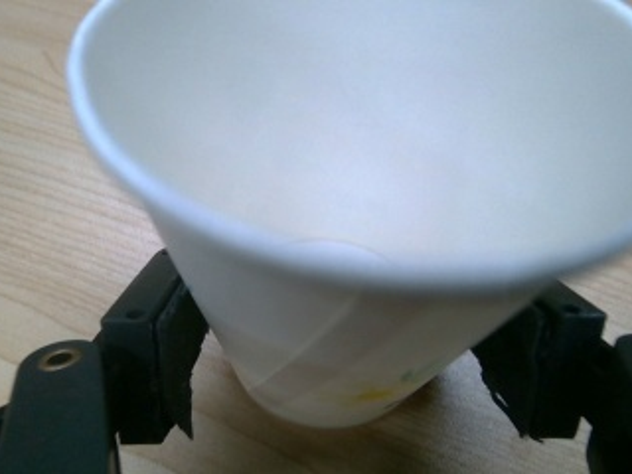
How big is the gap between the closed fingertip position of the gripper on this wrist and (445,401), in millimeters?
46

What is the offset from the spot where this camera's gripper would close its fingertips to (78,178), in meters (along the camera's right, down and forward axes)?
(-0.084, -0.026, 0.029)

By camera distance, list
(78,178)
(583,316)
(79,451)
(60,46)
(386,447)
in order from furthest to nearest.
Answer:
(60,46)
(78,178)
(386,447)
(583,316)
(79,451)

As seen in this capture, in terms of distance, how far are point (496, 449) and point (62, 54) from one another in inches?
8.31

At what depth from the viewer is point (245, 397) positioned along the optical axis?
107 millimetres

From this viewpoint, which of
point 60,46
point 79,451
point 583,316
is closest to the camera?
point 79,451

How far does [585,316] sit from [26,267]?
0.459ft

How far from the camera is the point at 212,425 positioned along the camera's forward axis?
10.4 centimetres

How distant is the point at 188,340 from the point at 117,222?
0.074 m

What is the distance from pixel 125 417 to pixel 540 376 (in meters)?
0.066

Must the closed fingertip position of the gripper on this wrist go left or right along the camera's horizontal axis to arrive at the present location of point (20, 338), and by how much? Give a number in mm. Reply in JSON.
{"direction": "left", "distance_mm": 84}

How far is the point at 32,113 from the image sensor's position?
158 millimetres

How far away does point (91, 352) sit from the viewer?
0.199 ft

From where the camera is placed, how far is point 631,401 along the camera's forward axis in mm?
56

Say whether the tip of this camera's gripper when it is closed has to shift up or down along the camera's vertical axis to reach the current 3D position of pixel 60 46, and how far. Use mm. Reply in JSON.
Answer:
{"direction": "up", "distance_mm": 89}

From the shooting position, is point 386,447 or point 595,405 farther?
point 386,447

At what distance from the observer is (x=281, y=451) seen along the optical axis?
101mm

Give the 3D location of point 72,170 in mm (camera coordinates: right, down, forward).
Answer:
(-84, -23, 144)

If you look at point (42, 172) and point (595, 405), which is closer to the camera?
point (595, 405)

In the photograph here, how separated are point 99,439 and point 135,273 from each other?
8.3 cm

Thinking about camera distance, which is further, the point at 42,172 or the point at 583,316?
the point at 42,172

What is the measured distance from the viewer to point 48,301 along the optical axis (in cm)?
11.9

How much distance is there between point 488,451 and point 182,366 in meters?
0.076

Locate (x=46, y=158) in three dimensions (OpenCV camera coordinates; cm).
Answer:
(-9.5, -2.8, 14.6)

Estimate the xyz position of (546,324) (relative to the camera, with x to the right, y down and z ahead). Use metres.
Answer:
(0.036, 0.014, 0.069)

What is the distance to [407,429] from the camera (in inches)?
4.14

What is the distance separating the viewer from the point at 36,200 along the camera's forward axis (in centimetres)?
13.7
